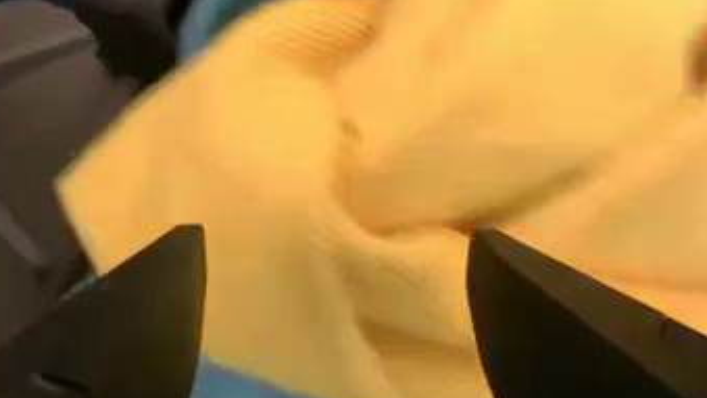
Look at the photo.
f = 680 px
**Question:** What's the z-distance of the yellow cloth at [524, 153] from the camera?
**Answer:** 137 mm.

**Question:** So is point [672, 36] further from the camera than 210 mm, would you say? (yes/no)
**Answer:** No.

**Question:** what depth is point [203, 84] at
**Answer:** 136 mm.

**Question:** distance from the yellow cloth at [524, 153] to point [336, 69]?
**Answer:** 42 mm.

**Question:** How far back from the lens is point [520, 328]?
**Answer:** 92 mm.

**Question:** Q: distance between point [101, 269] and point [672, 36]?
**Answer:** 128 mm.

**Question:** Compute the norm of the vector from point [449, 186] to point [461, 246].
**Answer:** 12 mm.

